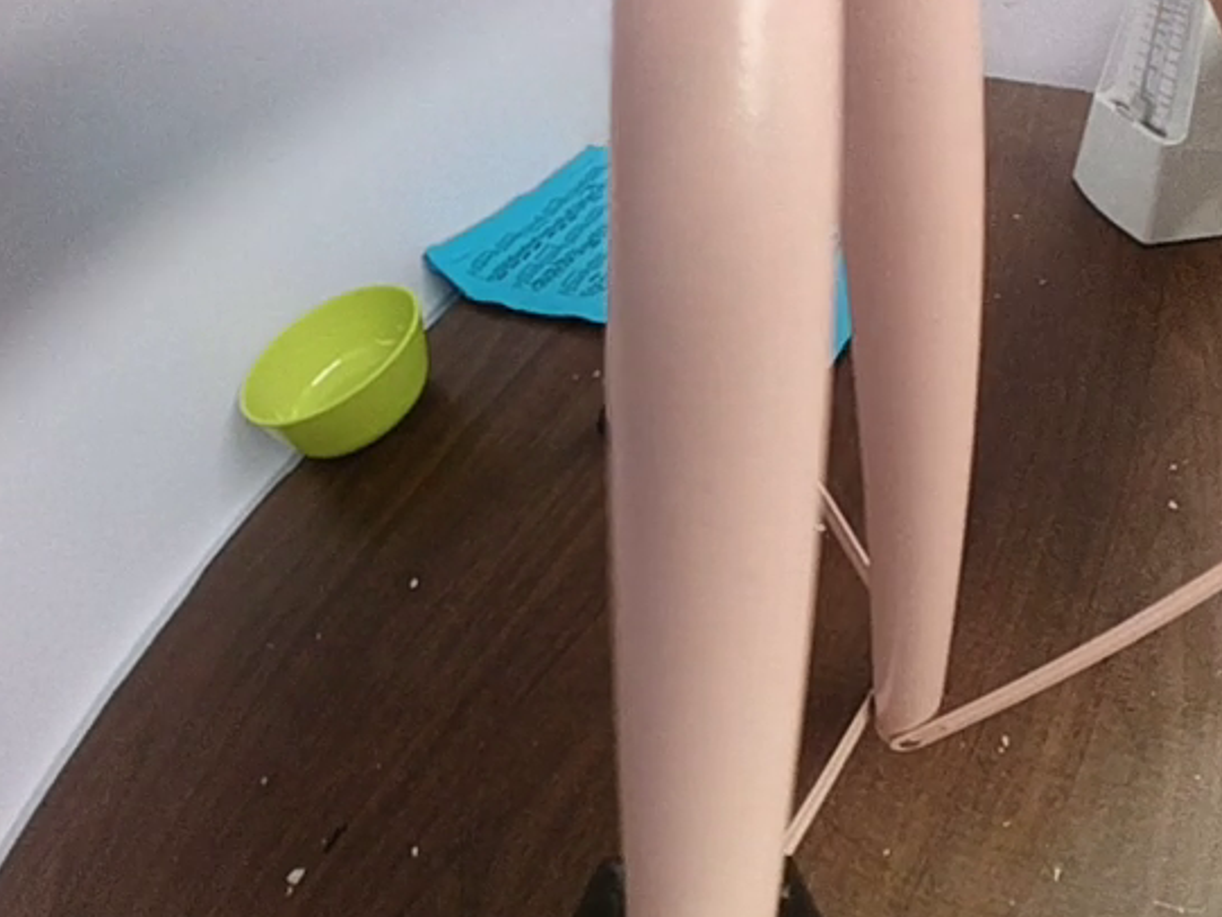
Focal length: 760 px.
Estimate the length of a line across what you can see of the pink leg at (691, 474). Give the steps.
Real size ≈ 1.2 cm
Edge pixels: (611, 473), (818, 477)
Apparent size = √((818 - 611)² + (477 - 473)²) = 207 px
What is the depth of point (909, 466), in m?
0.112
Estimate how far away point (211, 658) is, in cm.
31.9
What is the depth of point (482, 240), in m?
0.496
